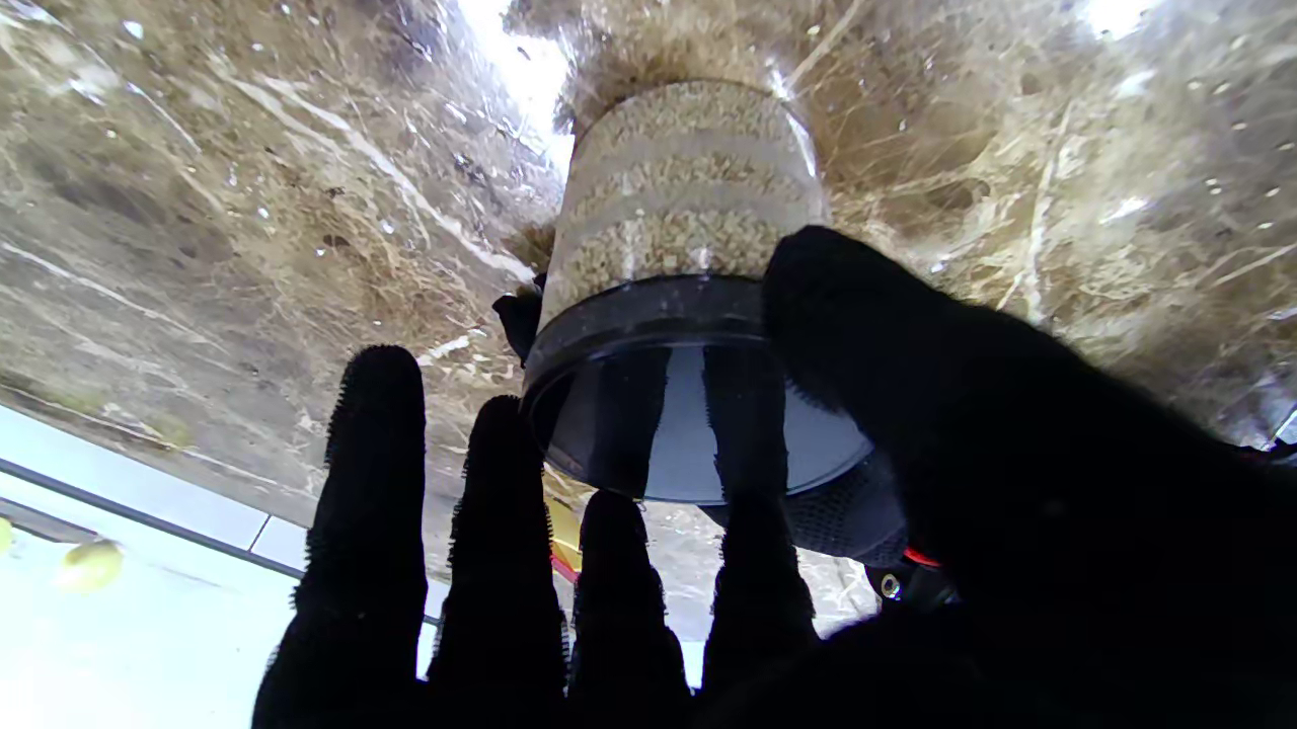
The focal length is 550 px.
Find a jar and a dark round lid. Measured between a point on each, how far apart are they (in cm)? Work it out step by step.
Jar: pixel (695, 188), depth ~ 13.4 cm
Dark round lid: pixel (655, 376), depth ~ 12.4 cm
Gap in the image plane ~ 4.6 cm
Depth gap = 13.4 - 12.4 = 1.0 cm
Total distance = sqrt(gap in the image plane**2 + depth gap**2) = sqrt(4.6**2 + 1.0**2) = 4.7 cm
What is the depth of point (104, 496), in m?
0.461
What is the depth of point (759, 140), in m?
0.147
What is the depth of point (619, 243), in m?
0.133
